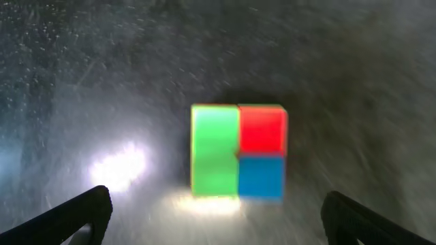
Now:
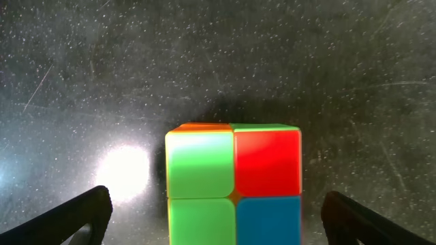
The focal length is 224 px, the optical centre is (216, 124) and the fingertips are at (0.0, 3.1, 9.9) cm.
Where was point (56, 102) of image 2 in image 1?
[99, 85]
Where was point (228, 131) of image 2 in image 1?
[235, 107]
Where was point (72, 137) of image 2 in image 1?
[110, 113]
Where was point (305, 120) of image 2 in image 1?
[293, 109]
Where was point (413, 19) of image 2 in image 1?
[380, 37]
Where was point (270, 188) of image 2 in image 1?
[263, 149]
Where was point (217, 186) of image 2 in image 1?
[227, 145]
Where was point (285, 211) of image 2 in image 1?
[273, 166]
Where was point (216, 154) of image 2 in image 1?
[226, 122]
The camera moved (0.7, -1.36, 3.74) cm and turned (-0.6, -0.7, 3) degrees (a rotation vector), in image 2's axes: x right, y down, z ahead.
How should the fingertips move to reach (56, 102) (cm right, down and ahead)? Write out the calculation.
Same point in image 1: (99, 85)
Lens distortion: small
Without the rotation = (99, 85) rotated by (0.6, 0.7, -3) degrees = (100, 89)
Shift in x = 100 - 56 = 44 px
Pixels from centre = 100 - 216 = -116 px
Depth = (focal length * move right - pixels from centre * move ahead) / shift = (224 * 0.7 - (-116) * 3.74) / 44 = (156.8 - (-433.84)) / 44 = 590.64 / 44 = 13.4 cm
Right of the camera = (x - centre x) * depth / focal length = (56 - 216) * 13.4 / 224 = -9.6 cm
Down from the camera = (y - centre y) * depth / focal length = (102 - 124) * 13.4 / 224 = -1.3 cm
From the fingertips = (right, down, depth) - fingertips = (-9.6, -1.3, 13.4) - (0.0, 3.1, 9.9) = (-9.6, -4.4, 3.5) cm
Is that point where the fingertips would close? no
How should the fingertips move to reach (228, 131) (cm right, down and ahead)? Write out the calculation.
Same point in image 1: (235, 107)
Lens distortion: small
Without the rotation = (235, 107) rotated by (0.6, 0.7, -3) degrees = (237, 104)
Shift in y = 104 - 131 = -27 px
Pixels from centre = 104 - 124 = -20 px
Depth = (focal length * move down - pixels from centre * move ahead) / shift = (224 * (-1.36) - (-20) * 3.74) / (-27) = (-304.64 - (-74.8)) / (-27) = -229.84 / (-27) = 8.5 cm
Right of the camera = (x - centre x) * depth / focal length = (228 - 216) * 8.5 / 224 = 0.5 cm
Down from the camera = (y - centre y) * depth / focal length = (131 - 124) * 8.5 / 224 = 0.3 cm
From the fingertips = (right, down, depth) - fingertips = (0.5, 0.3, 8.5) - (0.0, 3.1, 9.9) = (0.5, -2.8, -1.4) cm
Is that point where the fingertips would close? no
